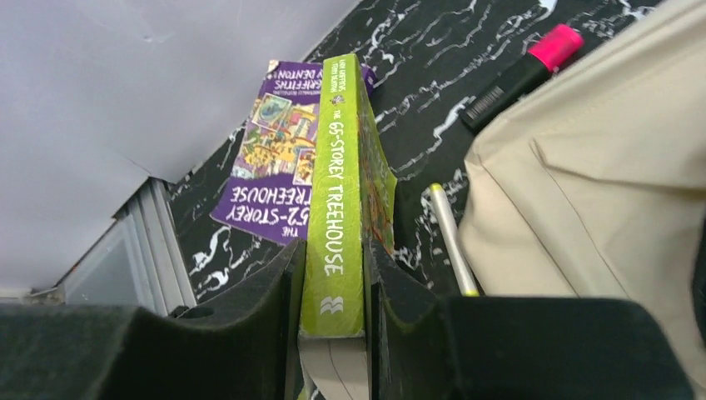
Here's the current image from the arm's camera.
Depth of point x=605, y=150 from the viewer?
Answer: 9.0 in.
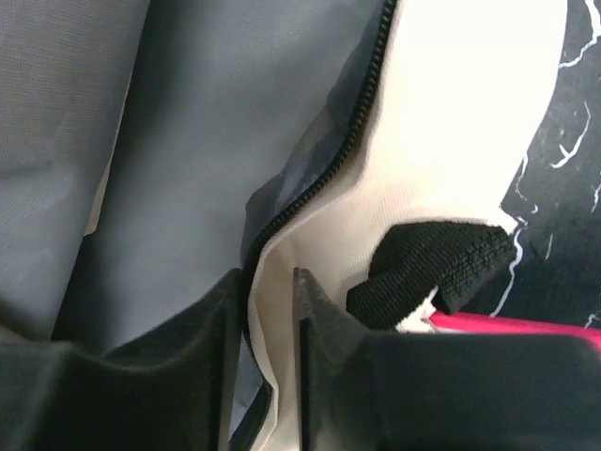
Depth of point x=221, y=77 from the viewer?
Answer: 6.7 in.
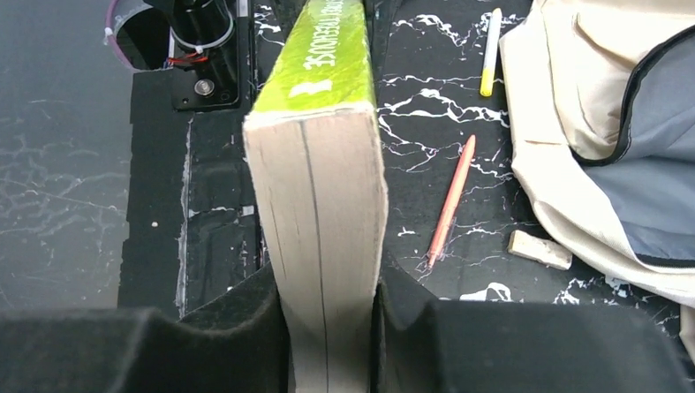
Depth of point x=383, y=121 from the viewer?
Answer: 15.8 in.
